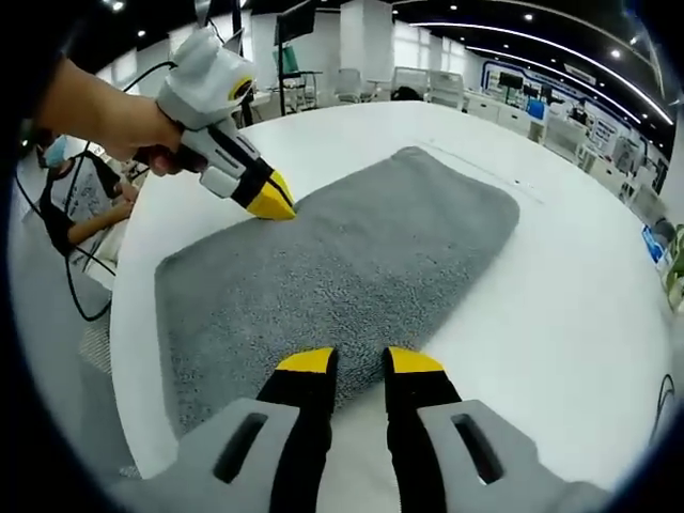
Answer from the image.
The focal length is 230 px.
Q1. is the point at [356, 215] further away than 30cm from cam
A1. no

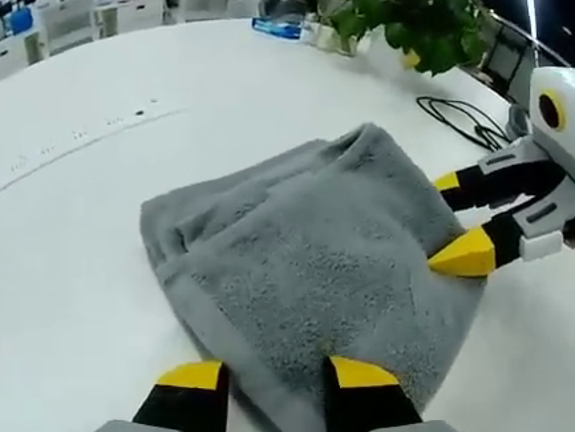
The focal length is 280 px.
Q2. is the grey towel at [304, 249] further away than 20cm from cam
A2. no

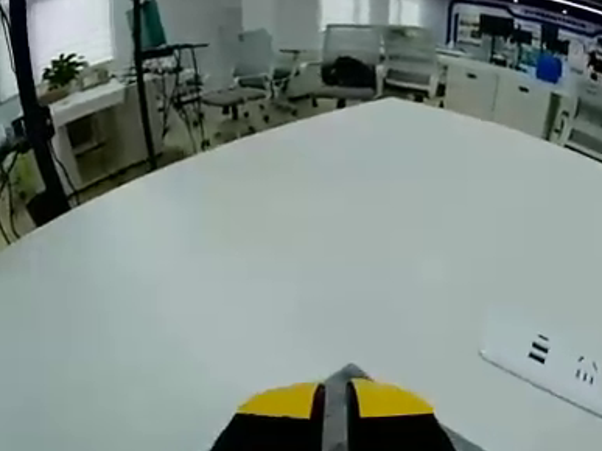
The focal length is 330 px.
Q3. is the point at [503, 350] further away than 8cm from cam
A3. yes

